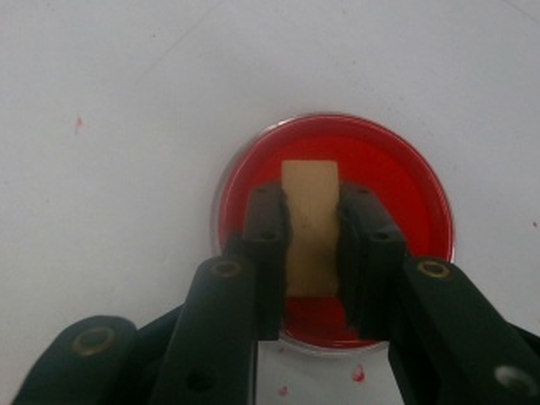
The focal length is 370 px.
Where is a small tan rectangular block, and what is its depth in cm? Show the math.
Location: (309, 176)
Endpoints: (310, 161), (310, 296)
Size in pixels = 296 - 161 = 135 px
Real size ≈ 3.5 cm
Distance from the camera = focal length * real size / size in pixels = 370 * 3.5 / 135 = 9.6 cm
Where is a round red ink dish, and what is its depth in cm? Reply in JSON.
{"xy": [382, 164], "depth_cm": 12.4}
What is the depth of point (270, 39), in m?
0.148
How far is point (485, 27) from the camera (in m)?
0.159
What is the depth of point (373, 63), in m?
0.149
